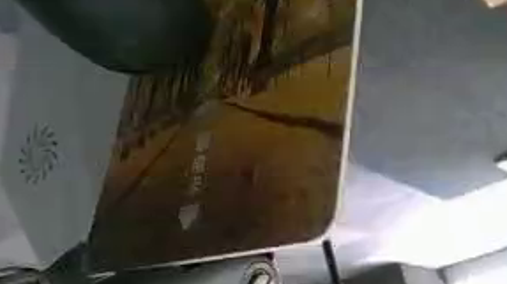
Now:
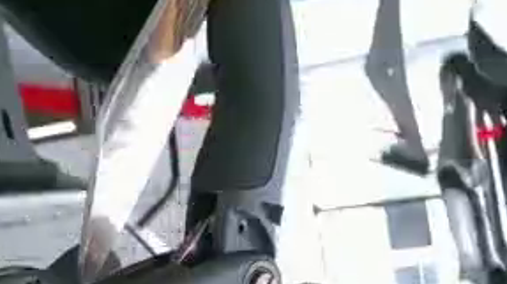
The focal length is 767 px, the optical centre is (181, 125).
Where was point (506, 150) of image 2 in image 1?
out of view
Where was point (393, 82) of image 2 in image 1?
out of view
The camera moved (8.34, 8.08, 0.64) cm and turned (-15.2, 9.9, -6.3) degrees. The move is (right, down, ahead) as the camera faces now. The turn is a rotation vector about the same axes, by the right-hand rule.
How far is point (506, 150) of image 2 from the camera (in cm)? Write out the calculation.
Same point in image 1: out of view, so can't triangulate
Estimated depth: about 176.6 cm
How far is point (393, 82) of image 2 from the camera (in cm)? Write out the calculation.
Same point in image 1: out of view, so can't triangulate
Estimated depth: about 370.3 cm
